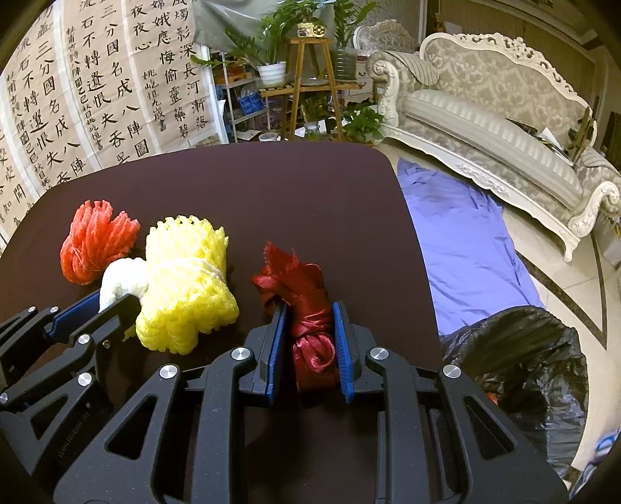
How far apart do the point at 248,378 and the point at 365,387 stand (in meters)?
0.04

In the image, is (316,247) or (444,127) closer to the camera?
(316,247)

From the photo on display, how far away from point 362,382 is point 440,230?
43.82 inches

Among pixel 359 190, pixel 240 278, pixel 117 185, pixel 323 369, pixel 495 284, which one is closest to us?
pixel 323 369

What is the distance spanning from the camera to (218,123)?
101.5 cm

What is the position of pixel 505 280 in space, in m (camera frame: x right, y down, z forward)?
(0.872, 0.130, 0.811)

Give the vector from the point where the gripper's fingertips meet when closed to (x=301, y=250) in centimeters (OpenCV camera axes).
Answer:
(-0.7, -3.7, 2.7)

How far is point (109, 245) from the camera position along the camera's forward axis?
0.13 meters

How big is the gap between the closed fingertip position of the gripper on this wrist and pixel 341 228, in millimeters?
69

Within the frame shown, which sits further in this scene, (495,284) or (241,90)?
(241,90)

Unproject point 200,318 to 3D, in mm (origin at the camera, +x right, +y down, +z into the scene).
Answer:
(-48, 29, 92)

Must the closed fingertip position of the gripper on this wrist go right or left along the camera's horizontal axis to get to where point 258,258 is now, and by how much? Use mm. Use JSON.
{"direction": "left", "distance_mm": 36}

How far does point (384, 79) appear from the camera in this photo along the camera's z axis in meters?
1.19

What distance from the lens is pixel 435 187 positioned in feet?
3.97

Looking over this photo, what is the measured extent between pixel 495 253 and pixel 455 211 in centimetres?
31.1

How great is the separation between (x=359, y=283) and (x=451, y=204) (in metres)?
1.25

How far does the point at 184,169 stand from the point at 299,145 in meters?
0.14

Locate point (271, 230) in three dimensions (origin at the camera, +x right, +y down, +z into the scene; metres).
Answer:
(-0.029, -0.015, 0.168)

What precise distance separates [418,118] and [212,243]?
1523 millimetres

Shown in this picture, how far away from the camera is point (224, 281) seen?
4.34 inches

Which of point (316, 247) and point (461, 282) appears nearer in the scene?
point (316, 247)

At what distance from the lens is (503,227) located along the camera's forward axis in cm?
99.7

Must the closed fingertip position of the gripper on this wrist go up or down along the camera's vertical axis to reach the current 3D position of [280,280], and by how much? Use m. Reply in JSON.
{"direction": "up", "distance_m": 0.023}

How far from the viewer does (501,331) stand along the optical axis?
19.4cm

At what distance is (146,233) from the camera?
17.2cm

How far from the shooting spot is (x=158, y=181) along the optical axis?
226 millimetres

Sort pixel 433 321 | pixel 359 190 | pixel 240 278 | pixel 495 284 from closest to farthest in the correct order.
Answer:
1. pixel 433 321
2. pixel 240 278
3. pixel 359 190
4. pixel 495 284
